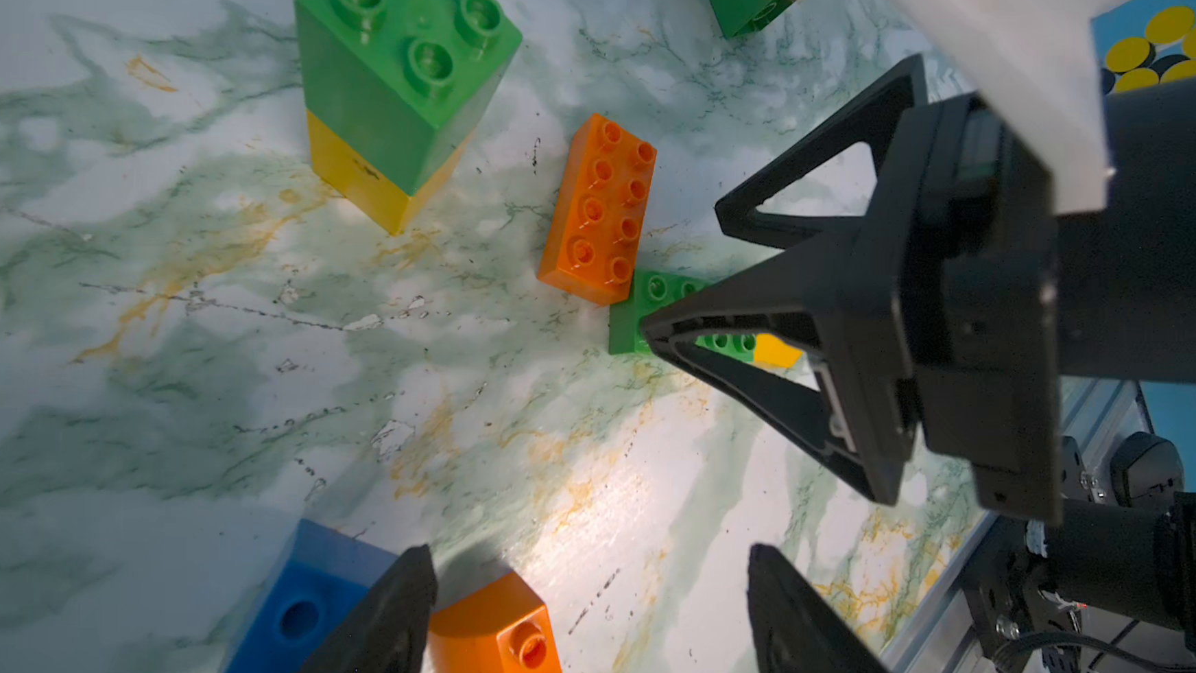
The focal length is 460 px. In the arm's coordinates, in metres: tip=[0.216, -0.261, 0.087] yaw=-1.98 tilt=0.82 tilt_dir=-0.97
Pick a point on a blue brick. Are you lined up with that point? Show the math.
Blue brick: at (286, 630)
Spot straight below the gripper: (474, 507)
Offset right in the picture ≈ -0.052 m
Offset up in the picture ≈ -0.013 m
Picture right, in the arm's axes = (cos(yaw), sin(yaw)) = (cos(-1.98), sin(-1.98)) = (-0.398, -0.917)
Picture up, in the arm's axes = (-sin(yaw), cos(yaw)) = (0.917, -0.398)
Move = offset right * picture right + offset up * picture up = -0.052 * (-0.398, -0.917) + (-0.013) * (0.917, -0.398) = (0.009, 0.053) m
Target = tip + move = (0.216, -0.261) + (0.009, 0.053) = (0.225, -0.208) m
Length of the move = sqrt(0.009^2 + 0.053^2) = 0.054 m
Lined up (within 0.02 m)? 0.054 >= 0.02, so no
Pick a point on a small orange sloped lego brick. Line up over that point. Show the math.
Small orange sloped lego brick: at (501, 659)
Spot straight below the gripper: (474, 507)
Offset right in the picture ≈ 0.001 m
Offset up in the picture ≈ -0.033 m
Picture right, in the arm's axes = (cos(yaw), sin(yaw)) = (cos(-1.98), sin(-1.98)) = (-0.398, -0.917)
Picture up, in the arm's axes = (-sin(yaw), cos(yaw)) = (0.917, -0.398)
Move = offset right * picture right + offset up * picture up = 0.001 * (-0.398, -0.917) + (-0.033) * (0.917, -0.398) = (-0.031, 0.012) m
Target = tip + move = (0.216, -0.261) + (-0.031, 0.012) = (0.185, -0.249) m
Length of the move = sqrt((-0.031)^2 + 0.012^2) = 0.033 m
Lined up before moving (within 0.02 m)? 0.033 >= 0.02, so no
